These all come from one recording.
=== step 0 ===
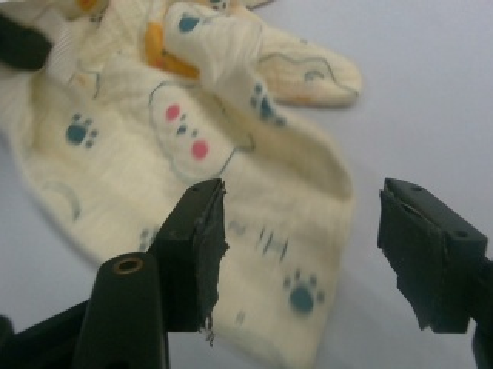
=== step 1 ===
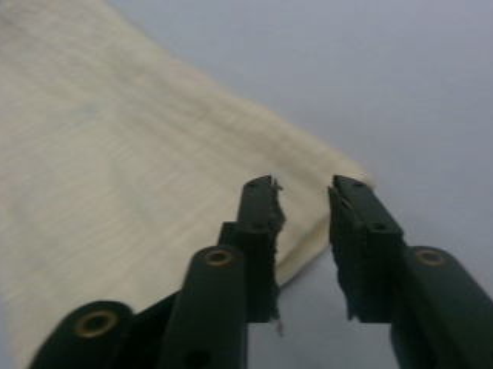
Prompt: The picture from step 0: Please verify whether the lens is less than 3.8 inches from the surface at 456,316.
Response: Yes.

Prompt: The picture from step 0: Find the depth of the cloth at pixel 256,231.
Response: Approximately 5.6 inches.

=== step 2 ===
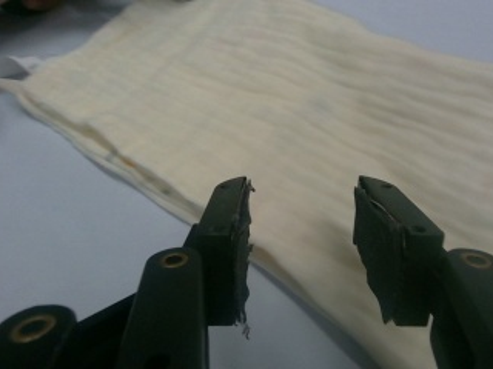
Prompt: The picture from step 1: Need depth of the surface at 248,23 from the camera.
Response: Approximately 9.4 inches.

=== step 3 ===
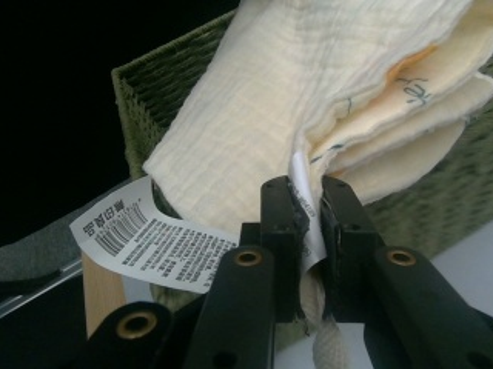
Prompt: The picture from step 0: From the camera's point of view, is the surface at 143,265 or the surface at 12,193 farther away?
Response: The surface at 12,193.

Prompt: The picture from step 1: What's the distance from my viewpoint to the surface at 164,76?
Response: Approximately 8.6 inches.

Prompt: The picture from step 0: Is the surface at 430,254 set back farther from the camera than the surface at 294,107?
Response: No.

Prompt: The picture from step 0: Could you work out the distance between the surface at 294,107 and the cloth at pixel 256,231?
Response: Approximately 3.1 inches.

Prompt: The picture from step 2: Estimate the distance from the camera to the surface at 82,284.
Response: Approximately 5.7 inches.

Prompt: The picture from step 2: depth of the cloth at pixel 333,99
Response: Approximately 6.7 inches.

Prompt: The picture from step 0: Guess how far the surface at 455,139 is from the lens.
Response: Approximately 6.7 inches.

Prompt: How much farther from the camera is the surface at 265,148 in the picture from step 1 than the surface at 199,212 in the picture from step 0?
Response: 3.6 inches.

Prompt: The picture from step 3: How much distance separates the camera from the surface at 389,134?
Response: Approximately 4.5 inches.

